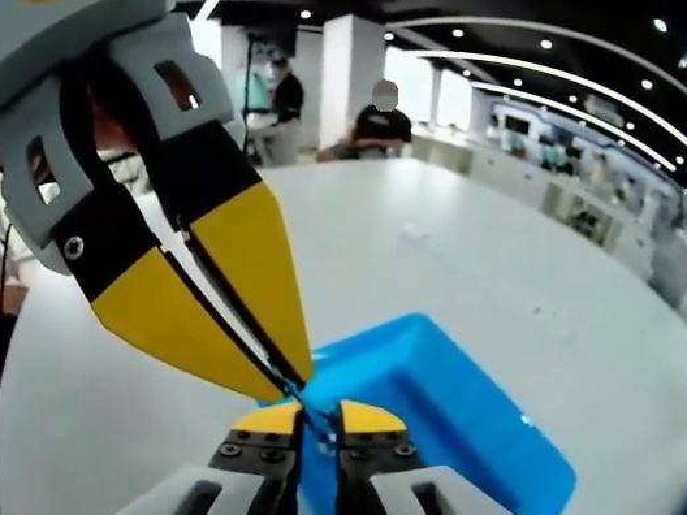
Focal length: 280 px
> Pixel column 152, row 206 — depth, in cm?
46.2
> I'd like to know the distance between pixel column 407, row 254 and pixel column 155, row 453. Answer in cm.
35.8
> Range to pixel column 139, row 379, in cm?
16.2
